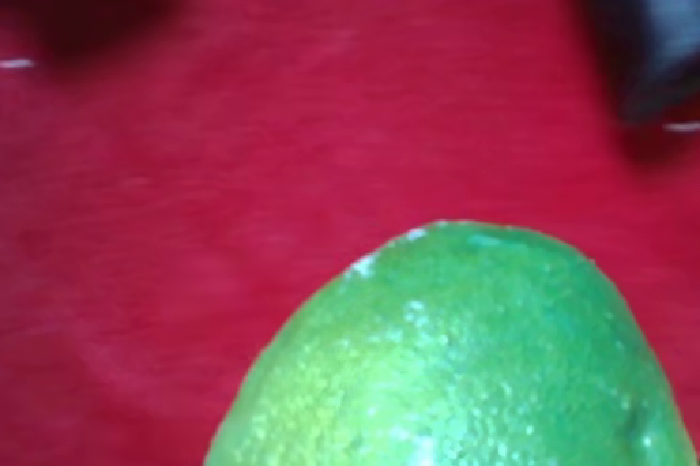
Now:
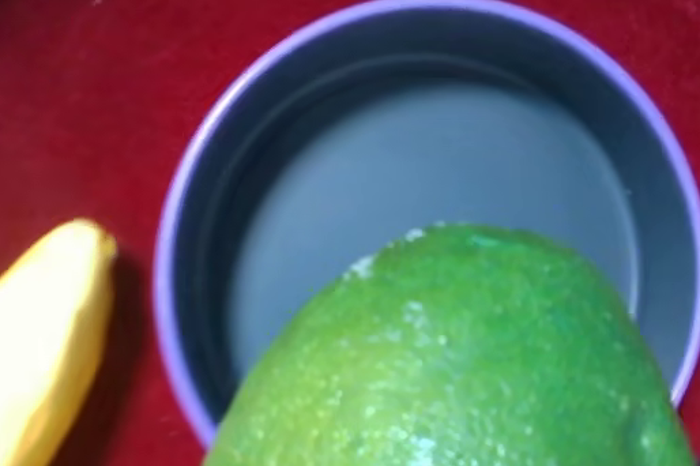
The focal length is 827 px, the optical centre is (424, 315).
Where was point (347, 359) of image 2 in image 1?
moved
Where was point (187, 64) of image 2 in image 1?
out of view
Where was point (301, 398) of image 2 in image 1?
moved
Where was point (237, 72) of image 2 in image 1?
out of view
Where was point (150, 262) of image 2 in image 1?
out of view
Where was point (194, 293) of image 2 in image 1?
out of view
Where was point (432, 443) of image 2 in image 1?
moved
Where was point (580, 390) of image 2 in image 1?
moved
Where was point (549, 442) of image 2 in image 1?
moved
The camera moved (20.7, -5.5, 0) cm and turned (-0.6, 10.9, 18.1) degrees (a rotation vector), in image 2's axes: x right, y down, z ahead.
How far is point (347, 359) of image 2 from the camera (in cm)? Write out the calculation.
Same point in image 1: it moved, so can't triangulate
Estimated depth ≈ 8.8 cm
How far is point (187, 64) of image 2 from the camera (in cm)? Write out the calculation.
Same point in image 1: out of view, so can't triangulate
Estimated depth ≈ 24.8 cm
